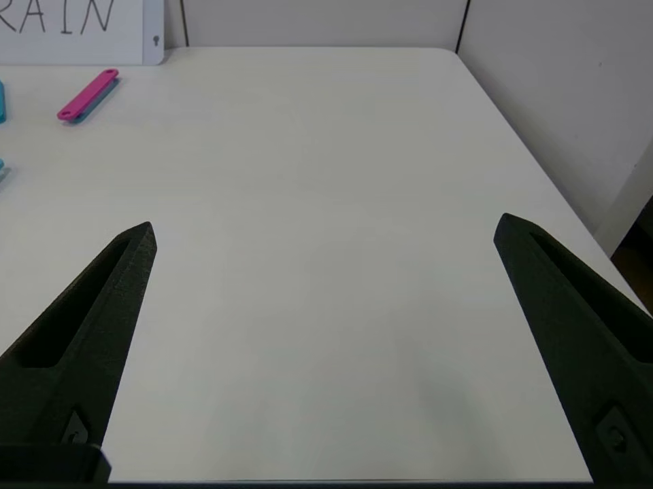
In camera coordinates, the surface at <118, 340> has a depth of 0.097 meters.
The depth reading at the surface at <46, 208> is 0.349 meters.
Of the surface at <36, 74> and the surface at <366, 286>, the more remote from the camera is the surface at <36, 74>.
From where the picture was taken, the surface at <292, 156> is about 0.425 meters away.
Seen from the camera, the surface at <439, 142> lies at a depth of 0.458 meters.
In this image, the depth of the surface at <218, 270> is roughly 0.307 meters.
